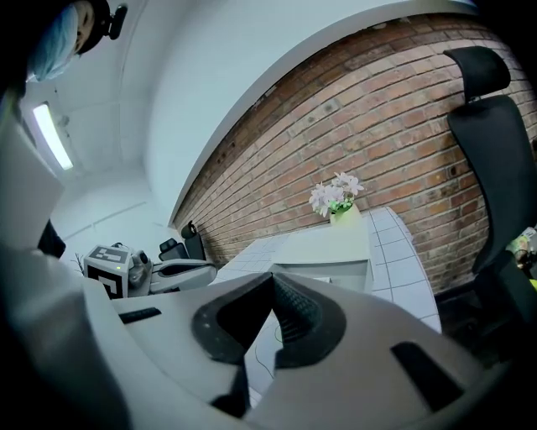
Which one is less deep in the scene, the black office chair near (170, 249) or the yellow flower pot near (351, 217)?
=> The yellow flower pot
